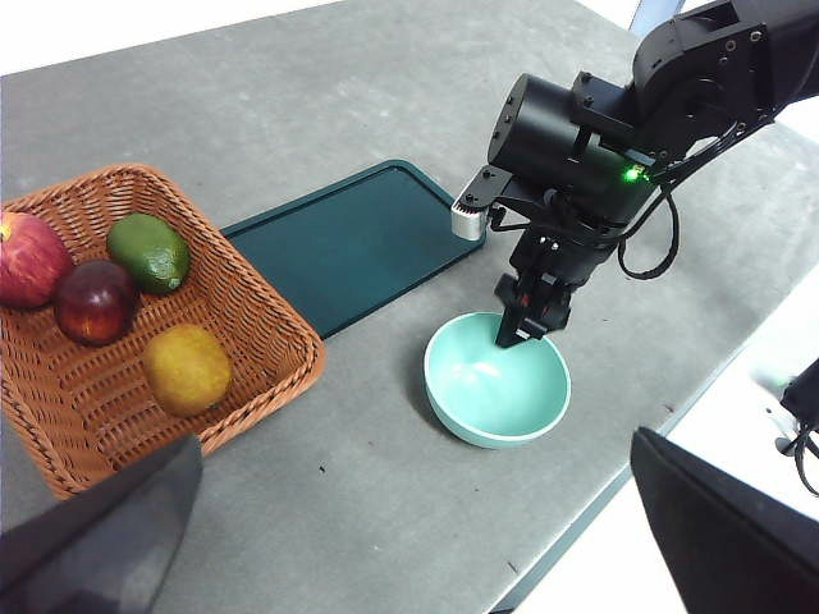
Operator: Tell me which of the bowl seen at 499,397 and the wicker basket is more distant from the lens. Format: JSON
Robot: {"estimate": "bowl"}
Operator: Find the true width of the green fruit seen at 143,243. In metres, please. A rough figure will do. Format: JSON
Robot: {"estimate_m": 0.05}
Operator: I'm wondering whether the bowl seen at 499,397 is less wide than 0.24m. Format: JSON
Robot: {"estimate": true}
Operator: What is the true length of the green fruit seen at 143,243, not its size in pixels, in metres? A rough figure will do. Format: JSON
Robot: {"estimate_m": 0.07}
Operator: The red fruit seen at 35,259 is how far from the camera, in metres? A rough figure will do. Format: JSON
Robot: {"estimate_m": 0.45}
